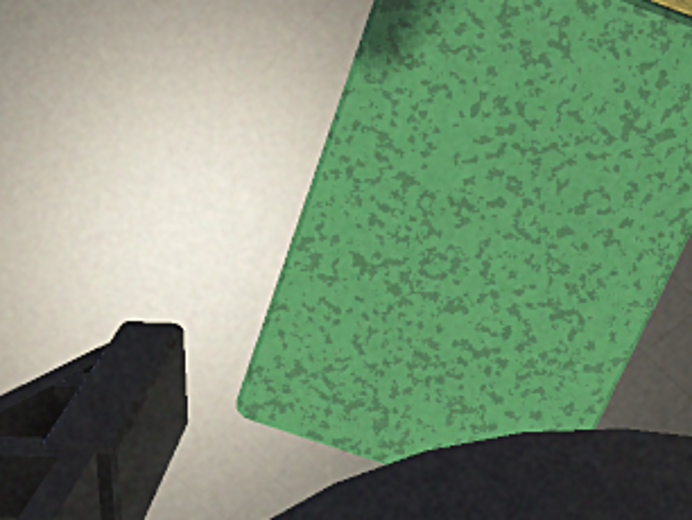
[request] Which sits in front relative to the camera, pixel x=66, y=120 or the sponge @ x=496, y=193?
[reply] sponge @ x=496, y=193
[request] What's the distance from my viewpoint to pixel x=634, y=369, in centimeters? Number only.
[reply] 22.8
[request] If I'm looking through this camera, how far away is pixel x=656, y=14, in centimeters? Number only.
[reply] 16.4
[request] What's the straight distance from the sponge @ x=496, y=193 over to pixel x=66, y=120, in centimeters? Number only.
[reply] 9.1
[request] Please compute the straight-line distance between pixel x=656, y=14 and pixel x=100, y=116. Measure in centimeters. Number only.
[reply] 11.2
